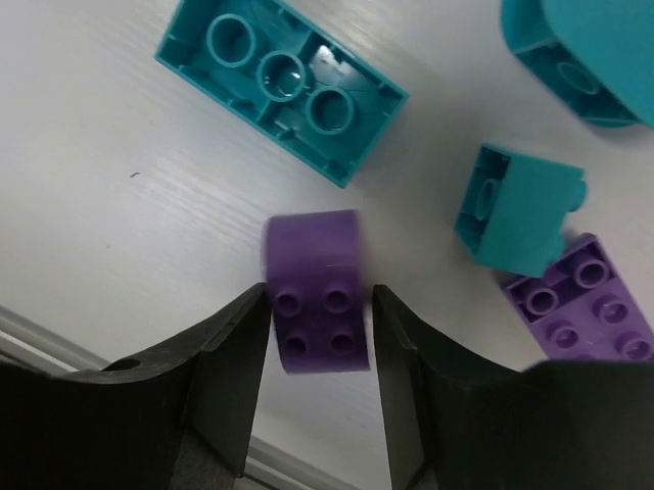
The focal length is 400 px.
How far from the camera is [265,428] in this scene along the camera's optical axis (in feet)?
0.58

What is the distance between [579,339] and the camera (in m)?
0.13

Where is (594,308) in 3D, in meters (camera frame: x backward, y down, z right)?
(-0.125, 0.021, 0.081)

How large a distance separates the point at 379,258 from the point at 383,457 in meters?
0.10

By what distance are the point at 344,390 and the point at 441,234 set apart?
77mm

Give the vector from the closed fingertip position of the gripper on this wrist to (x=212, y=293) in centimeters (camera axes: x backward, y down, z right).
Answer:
(-0.7, 0.1, -4.3)

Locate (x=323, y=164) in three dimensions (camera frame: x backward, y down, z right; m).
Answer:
(-0.114, -0.022, -0.004)

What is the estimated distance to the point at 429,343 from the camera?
8.9cm

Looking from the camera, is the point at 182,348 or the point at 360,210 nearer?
the point at 182,348

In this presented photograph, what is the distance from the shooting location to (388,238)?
0.14m

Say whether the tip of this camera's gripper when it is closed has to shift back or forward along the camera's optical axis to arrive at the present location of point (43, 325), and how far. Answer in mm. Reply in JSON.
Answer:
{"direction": "forward", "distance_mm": 20}

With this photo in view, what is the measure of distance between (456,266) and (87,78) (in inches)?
5.62

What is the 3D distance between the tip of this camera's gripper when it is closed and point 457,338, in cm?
5.6

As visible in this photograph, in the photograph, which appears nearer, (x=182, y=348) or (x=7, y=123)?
(x=182, y=348)

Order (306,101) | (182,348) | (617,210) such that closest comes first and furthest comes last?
1. (182,348)
2. (306,101)
3. (617,210)

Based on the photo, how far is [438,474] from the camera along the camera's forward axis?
63 millimetres

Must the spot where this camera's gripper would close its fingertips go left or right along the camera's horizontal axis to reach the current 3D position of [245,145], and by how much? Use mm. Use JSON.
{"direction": "left", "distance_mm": 25}

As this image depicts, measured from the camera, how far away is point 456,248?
0.466 feet

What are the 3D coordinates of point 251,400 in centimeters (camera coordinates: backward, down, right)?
(-12.0, 4.8, -2.5)

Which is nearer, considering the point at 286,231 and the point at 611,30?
the point at 611,30

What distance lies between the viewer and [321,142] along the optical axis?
0.11m

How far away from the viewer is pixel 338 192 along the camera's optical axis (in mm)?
139

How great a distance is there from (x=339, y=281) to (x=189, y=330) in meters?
0.05

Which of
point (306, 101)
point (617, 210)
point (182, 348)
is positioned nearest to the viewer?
point (182, 348)

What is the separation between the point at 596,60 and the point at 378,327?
0.300 feet

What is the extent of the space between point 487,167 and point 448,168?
0.045 ft

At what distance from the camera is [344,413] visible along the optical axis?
6.70 inches
